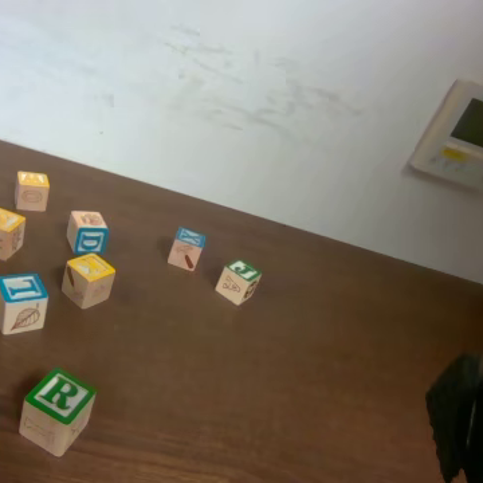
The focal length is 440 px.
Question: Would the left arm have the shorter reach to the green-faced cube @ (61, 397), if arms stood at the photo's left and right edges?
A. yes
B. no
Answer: A.

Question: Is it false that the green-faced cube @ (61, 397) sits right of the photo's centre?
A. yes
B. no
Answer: A.

